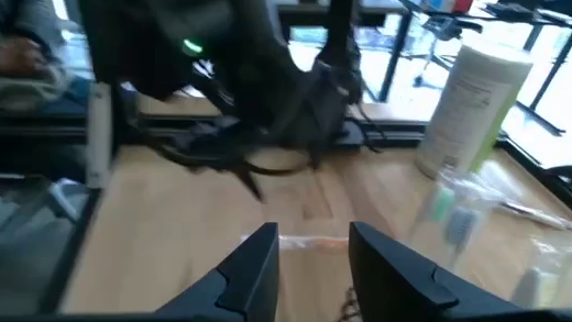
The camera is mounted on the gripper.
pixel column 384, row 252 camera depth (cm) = 8.2
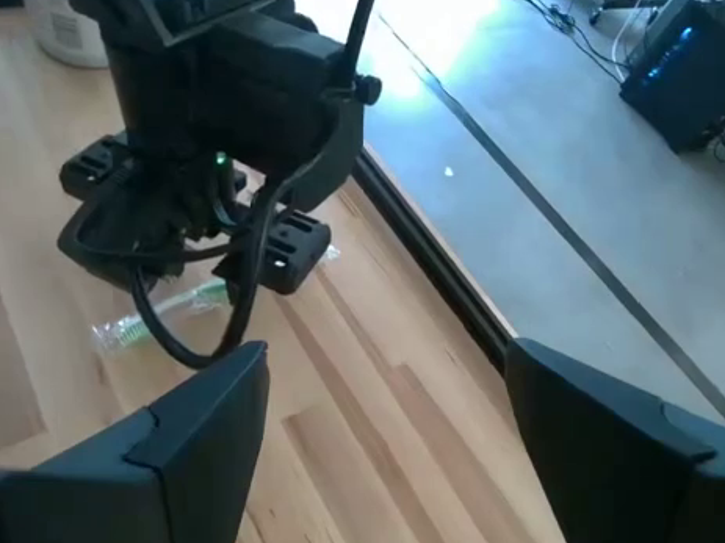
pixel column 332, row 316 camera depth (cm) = 41.5
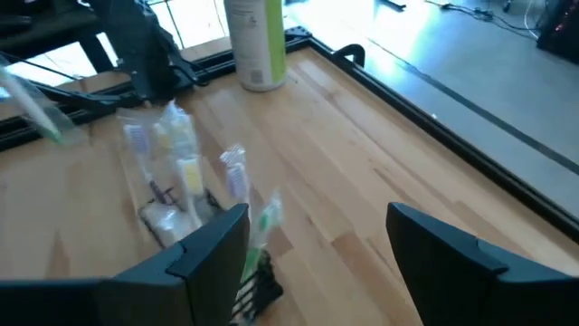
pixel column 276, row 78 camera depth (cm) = 61.6
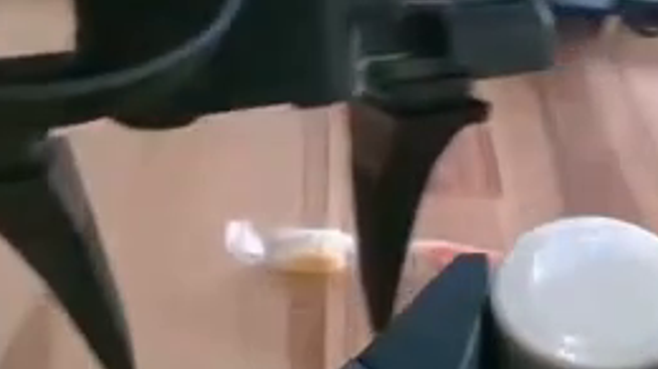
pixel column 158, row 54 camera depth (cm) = 16.2
